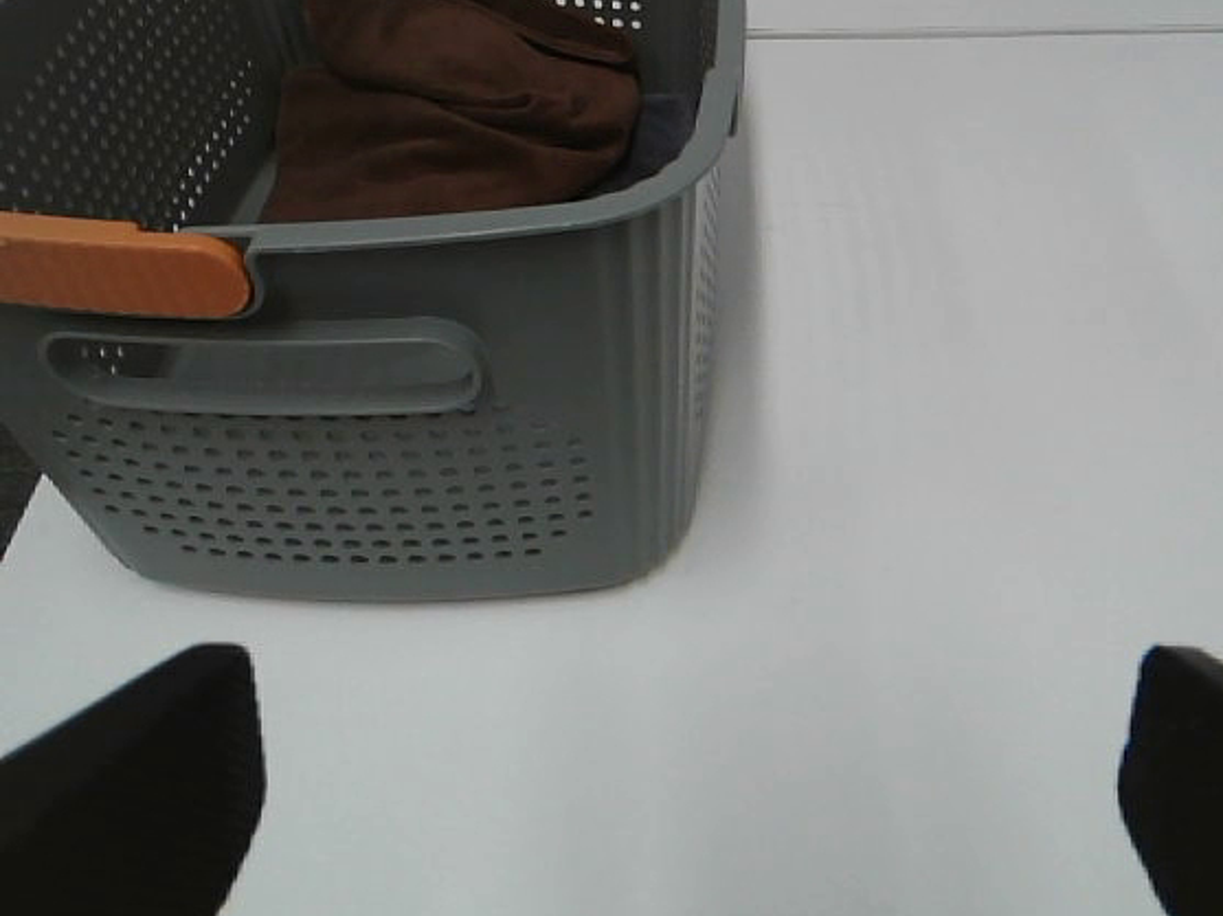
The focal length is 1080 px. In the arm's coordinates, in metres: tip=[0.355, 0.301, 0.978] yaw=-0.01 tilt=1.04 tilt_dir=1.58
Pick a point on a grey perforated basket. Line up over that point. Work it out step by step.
Grey perforated basket: at (396, 462)
Spot straight below the gripper: below the picture
Offset right in the picture ≈ -0.088 m
Offset up in the picture ≈ 0.141 m
Picture right, in the arm's axes = (cos(yaw), sin(yaw)) = (cos(-0.01), sin(-0.01)) = (1.000, -0.010)
Picture up, in the arm's axes = (-sin(yaw), cos(yaw)) = (0.010, 1.000)
Move = offset right · picture right + offset up · picture up = -0.088 · (1.000, -0.010) + 0.141 · (0.010, 1.000) = (-0.087, 0.142) m
New position = tip + move = (0.355, 0.301) + (-0.087, 0.142) = (0.268, 0.443) m
Length of the move = √((-0.087)² + 0.142²) = 0.167 m
Lined up before the move (within 0.02 m)? 0.167 ≥ 0.02, so no
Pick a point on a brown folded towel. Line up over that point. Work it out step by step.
Brown folded towel: at (453, 110)
Spot straight below the gripper: below the picture
Offset right in the picture ≈ -0.111 m
Offset up in the picture ≈ 0.373 m
Picture right, in the arm's axes = (cos(yaw), sin(yaw)) = (cos(-0.01), sin(-0.01)) = (1.000, -0.010)
Picture up, in the arm's axes = (-sin(yaw), cos(yaw)) = (0.010, 1.000)
Move = offset right · picture right + offset up · picture up = -0.111 · (1.000, -0.010) + 0.373 · (0.010, 1.000) = (-0.107, 0.374) m
New position = tip + move = (0.355, 0.301) + (-0.107, 0.374) = (0.248, 0.675) m
Length of the move = √((-0.107)² + 0.374²) = 0.389 m
Lined up before the move (within 0.02 m)? 0.389 ≥ 0.02, so no
